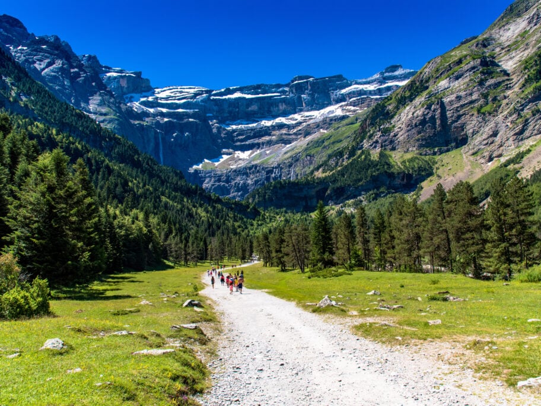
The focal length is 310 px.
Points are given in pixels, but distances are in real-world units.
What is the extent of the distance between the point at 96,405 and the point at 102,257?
5250 centimetres

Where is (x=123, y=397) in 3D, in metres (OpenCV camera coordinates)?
(-3.92, 5.17, 8.21)

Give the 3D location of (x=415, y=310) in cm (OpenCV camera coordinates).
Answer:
(1072, 793, 2318)

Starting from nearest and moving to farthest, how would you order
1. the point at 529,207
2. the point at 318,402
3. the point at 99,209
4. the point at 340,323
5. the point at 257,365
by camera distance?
the point at 318,402 → the point at 257,365 → the point at 340,323 → the point at 529,207 → the point at 99,209

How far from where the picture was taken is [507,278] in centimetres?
4591

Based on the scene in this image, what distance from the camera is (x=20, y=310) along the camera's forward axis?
17.2 m

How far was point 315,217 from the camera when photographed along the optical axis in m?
79.1

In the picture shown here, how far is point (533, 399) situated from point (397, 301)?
2010 cm

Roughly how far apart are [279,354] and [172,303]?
16.6m

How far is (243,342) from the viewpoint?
18130 mm

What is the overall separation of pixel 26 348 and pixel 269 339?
38.9 ft

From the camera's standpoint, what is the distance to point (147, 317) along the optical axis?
21.7 metres

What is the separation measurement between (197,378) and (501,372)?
1054 cm

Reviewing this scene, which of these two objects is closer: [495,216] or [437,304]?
[437,304]

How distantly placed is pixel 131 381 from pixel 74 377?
164 centimetres

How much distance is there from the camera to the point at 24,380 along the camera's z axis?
8155 millimetres

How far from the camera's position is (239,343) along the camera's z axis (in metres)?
17.8

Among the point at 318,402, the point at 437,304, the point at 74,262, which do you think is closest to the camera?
the point at 318,402

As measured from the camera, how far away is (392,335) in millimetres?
16473

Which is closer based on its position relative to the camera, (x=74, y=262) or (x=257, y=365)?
(x=257, y=365)

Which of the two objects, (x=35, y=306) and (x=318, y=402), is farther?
(x=35, y=306)

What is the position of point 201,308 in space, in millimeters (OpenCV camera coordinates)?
(-6272, 9615, 28120)

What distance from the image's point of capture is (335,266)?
246 feet
